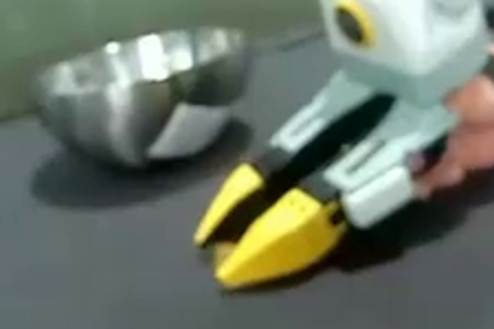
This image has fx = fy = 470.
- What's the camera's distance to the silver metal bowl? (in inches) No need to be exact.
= 12
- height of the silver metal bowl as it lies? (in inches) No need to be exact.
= 3
